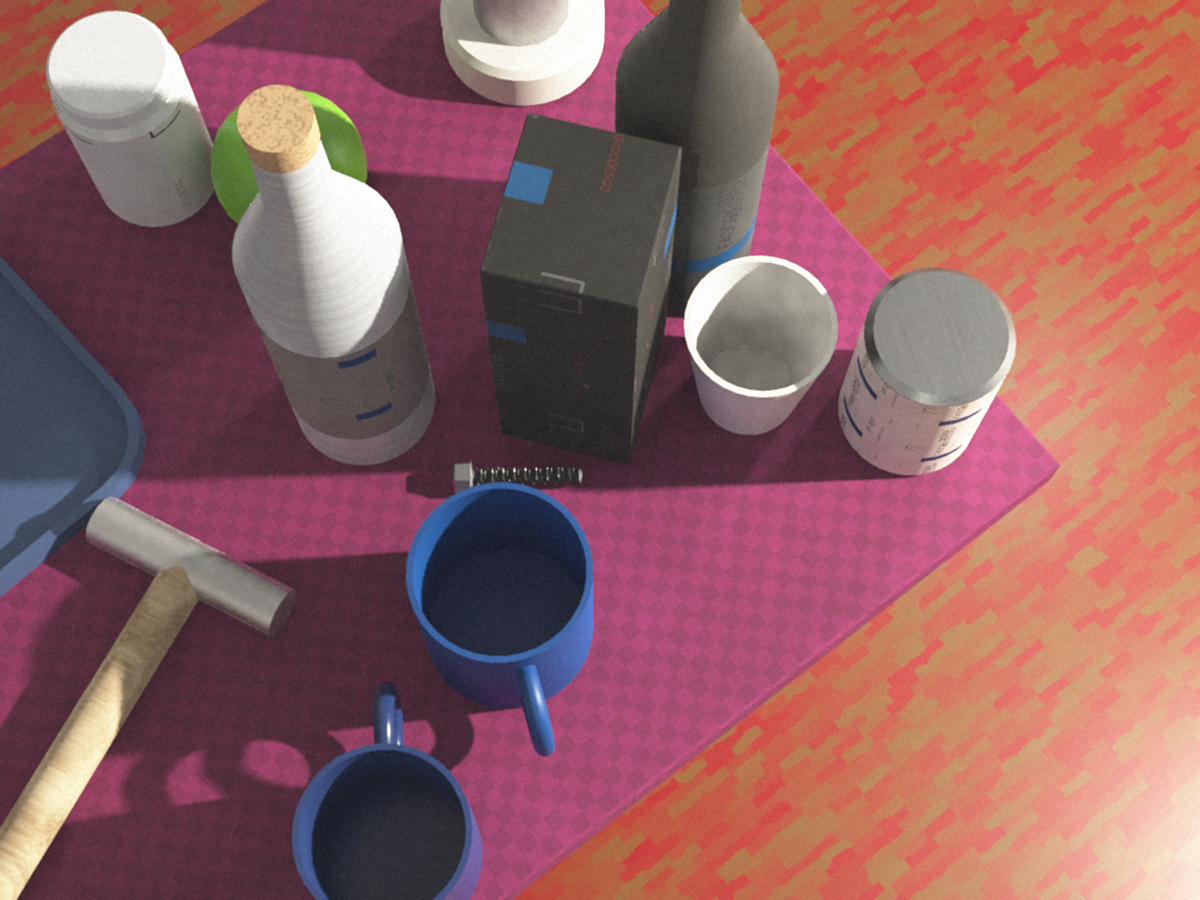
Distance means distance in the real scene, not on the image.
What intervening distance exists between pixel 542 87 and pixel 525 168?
9.41 inches

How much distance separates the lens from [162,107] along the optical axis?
0.945 metres

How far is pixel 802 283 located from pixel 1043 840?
40.70 inches

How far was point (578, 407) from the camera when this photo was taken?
0.929 metres

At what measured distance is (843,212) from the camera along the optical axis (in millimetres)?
2034

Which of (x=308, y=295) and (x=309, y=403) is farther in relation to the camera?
(x=309, y=403)

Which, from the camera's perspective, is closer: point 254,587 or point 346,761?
point 346,761

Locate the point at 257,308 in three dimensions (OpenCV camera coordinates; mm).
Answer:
(-152, -63, 822)

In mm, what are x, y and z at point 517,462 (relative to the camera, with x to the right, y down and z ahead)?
(-44, 7, 992)

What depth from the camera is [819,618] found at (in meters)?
0.964

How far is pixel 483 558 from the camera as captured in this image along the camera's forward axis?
970mm

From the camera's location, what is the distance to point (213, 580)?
3.092 ft

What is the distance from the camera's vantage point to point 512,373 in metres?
0.908

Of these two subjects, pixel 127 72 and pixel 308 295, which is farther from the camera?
pixel 127 72

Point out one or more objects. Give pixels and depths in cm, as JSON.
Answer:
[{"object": "hammer", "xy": [130, 665], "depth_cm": 92.9}, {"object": "cup", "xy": [758, 340], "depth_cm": 100.6}]

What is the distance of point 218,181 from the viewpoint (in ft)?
3.238

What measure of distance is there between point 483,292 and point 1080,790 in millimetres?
1197

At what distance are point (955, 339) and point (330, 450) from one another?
0.330 metres
